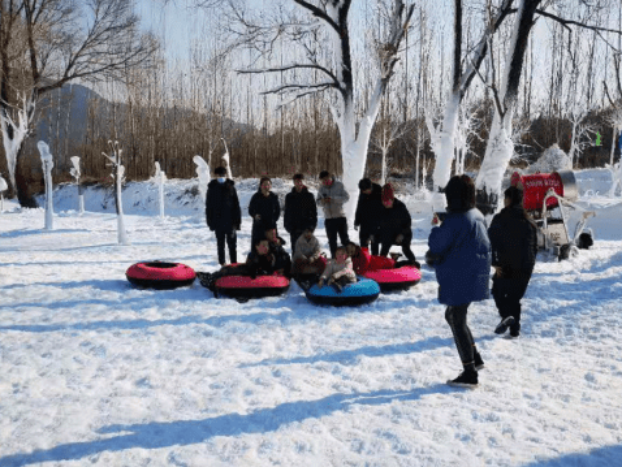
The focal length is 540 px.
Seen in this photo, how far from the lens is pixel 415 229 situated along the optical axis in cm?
1408

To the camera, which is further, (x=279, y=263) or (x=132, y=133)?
(x=132, y=133)

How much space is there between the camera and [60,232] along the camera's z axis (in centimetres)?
1531

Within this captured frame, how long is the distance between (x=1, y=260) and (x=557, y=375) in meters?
9.92

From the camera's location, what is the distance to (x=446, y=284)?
412 centimetres

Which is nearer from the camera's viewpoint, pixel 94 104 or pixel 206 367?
pixel 206 367

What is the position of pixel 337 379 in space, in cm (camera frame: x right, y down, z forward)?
(23, 122, 449)

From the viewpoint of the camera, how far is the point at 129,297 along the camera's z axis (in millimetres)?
7552

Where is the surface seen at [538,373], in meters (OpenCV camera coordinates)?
(1.94, 1.20, 4.43)

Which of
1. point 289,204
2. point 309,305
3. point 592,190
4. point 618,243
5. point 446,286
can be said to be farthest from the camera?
point 592,190

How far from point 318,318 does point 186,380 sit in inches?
86.9

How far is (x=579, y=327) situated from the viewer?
576cm

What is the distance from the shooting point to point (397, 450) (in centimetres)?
322

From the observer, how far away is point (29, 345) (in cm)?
557

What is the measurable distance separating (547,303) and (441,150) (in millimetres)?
7525

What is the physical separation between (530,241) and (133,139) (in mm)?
30582

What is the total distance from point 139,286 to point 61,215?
15169mm

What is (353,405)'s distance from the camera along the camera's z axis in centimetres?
395

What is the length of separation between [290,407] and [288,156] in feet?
88.7

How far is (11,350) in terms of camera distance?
17.7 feet

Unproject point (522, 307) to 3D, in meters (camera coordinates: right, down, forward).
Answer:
(2.71, 0.95, 6.67)

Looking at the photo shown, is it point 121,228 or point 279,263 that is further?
point 121,228

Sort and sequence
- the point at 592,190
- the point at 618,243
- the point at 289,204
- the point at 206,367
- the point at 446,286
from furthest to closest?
the point at 592,190 → the point at 618,243 → the point at 289,204 → the point at 206,367 → the point at 446,286
